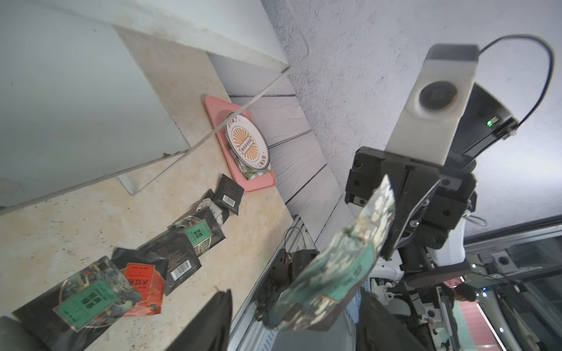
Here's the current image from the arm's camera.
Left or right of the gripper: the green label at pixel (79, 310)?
Left.
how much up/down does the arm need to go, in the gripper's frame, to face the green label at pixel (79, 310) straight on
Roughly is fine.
Down 14 cm.
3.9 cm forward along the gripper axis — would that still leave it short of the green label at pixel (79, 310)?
Yes.
